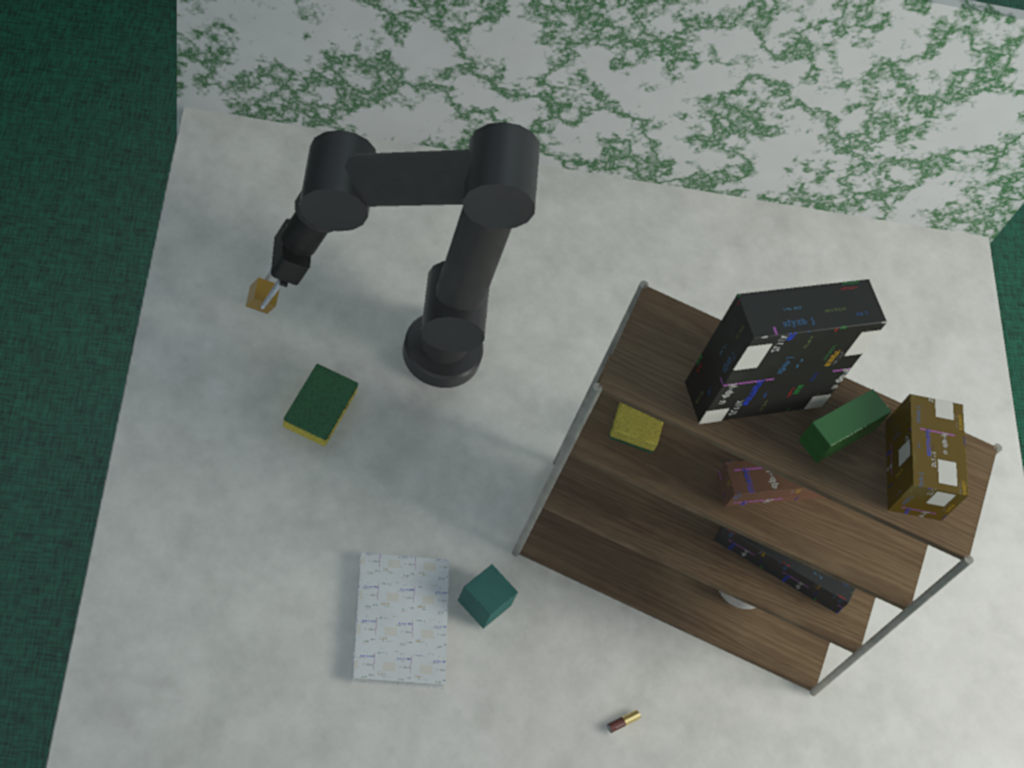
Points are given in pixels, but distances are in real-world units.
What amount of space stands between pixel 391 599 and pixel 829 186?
110.4 centimetres

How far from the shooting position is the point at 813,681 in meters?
2.189

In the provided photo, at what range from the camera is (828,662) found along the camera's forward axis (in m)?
2.221

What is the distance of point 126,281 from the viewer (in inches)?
129.57

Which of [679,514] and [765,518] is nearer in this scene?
[765,518]

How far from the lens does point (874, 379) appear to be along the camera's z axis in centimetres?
250.1

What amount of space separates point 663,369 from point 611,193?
843mm

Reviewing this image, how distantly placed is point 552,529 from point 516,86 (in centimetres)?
73.7

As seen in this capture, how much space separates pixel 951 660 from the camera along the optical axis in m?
2.263

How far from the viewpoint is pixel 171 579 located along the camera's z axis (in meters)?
2.085

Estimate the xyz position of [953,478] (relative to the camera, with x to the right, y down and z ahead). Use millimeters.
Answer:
(518, 111, 1724)

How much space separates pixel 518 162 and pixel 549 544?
612 millimetres

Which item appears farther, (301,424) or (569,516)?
(301,424)

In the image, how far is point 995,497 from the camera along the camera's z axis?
7.969 feet

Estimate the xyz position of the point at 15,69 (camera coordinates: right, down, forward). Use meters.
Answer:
(-1.189, -0.753, 3.520)

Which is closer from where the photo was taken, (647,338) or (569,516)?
(647,338)

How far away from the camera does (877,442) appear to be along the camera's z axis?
181.7 cm
